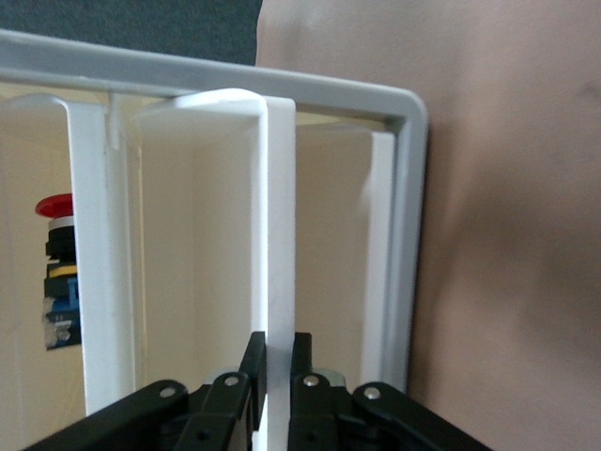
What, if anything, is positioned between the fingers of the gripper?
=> The edge of a white panel
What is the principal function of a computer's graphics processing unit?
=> A graphics processing unit performs many calculations in parallel, chiefly to render images and video.
Relative to the point at (203,63), how far back does the point at (362,230) sit?
=> 2.3 in
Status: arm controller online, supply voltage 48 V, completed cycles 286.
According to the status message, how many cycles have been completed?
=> The status message reports 286 completed cycles.
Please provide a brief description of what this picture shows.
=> A black two-fingered gripper is positioned at the edge of a white panel in a grey-rimmed, white compartmented container, with a red-topped component lying in one compartment.
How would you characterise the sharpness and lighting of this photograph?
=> The image is slightly soft, with moderate, uneven lighting and visible shadows.
